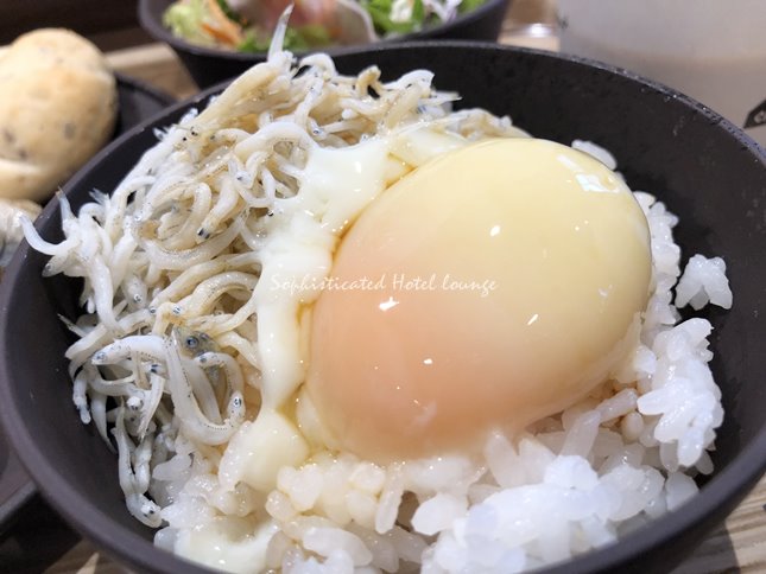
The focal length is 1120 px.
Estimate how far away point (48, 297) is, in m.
0.170
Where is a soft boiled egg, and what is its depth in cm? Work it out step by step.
Position in the image: (476, 299)
Edges: (320, 418), (626, 187)
Span in pixels = √((626 − 320)² + (418 − 187)²) = 383 px
Real span ≈ 5.2 cm
Distance from the camera = focal length × real span ÷ span in pixels = 1120 × 5.2 ÷ 383 = 15.2 cm
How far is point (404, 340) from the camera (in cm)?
15.0
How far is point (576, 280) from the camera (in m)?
0.150
